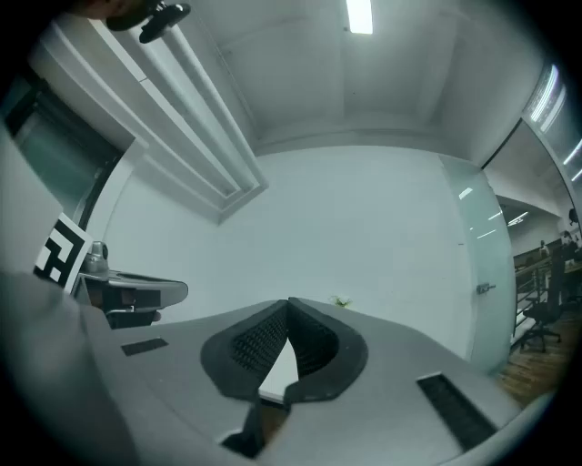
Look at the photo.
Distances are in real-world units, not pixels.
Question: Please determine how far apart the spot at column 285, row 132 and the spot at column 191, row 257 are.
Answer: Best guess: 1970 mm.

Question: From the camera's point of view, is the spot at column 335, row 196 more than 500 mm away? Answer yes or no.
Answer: yes

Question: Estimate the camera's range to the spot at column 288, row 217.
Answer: Around 1156 mm.

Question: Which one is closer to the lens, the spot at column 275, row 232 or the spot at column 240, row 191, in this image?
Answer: The spot at column 275, row 232 is closer to the camera.

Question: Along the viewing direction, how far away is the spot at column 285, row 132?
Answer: Roughly 1754 mm.

